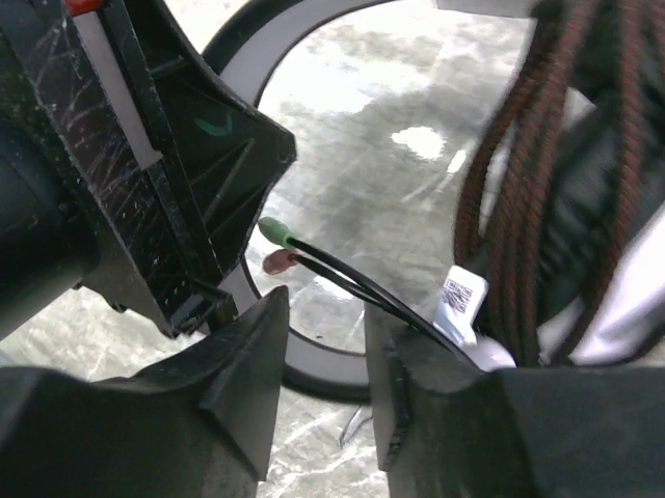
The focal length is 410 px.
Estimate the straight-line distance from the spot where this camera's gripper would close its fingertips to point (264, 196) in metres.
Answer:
0.045

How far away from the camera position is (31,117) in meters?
0.065

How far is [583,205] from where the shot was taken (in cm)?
9.0

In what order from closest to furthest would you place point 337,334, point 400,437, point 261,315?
point 400,437 → point 261,315 → point 337,334

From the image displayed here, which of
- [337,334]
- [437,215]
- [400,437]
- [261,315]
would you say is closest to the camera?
[400,437]

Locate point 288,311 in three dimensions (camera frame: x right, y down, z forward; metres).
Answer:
(-0.019, 0.024, 0.151)

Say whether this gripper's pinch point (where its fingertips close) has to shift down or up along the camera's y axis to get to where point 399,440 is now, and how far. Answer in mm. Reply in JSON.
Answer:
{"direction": "down", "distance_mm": 18}

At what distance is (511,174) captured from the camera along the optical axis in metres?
0.096

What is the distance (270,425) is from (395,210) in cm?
14.1

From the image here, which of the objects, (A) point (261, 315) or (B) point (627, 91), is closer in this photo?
(B) point (627, 91)

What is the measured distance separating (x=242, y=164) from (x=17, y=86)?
3.30 inches

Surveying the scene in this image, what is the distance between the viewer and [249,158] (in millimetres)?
148

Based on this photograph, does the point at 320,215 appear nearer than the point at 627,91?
No

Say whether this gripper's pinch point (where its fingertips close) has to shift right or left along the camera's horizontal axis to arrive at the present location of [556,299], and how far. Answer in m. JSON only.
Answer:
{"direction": "right", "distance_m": 0.059}

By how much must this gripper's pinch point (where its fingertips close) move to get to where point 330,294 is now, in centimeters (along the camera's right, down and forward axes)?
(0.0, 0.9, 9.2)

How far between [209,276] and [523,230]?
84 millimetres

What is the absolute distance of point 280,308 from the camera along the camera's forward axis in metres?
0.133

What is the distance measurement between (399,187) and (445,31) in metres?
0.084

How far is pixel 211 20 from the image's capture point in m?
0.242

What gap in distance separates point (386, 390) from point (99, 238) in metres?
0.070

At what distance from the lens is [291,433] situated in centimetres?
25.7

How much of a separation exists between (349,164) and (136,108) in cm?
16.0

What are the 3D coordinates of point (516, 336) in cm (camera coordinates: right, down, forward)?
(4.8, 2.4, 11.0)

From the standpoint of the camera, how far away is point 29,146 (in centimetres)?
7.0

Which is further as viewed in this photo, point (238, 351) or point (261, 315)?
point (261, 315)

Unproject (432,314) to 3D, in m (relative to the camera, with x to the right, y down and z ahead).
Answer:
(0.052, 0.038, 0.228)

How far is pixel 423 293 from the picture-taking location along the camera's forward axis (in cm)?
22.8
